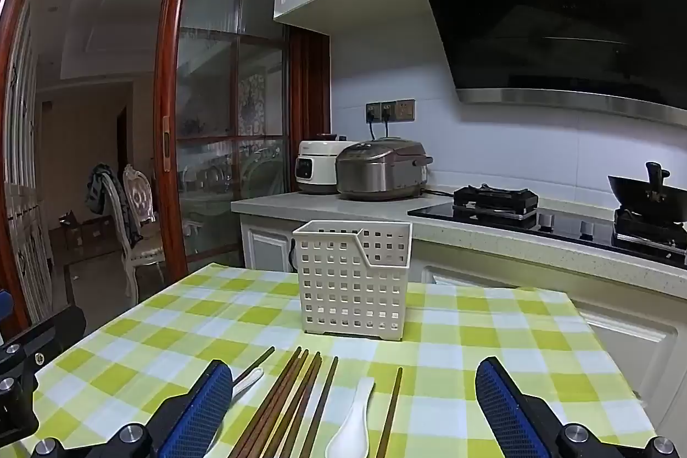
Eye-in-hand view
### To slide the range hood toward the centre of the photo, which side of it should I push, left or right?
right

### If the two vertical halves of the frame changed places, would the range hood be found to the left of the centre line?
yes

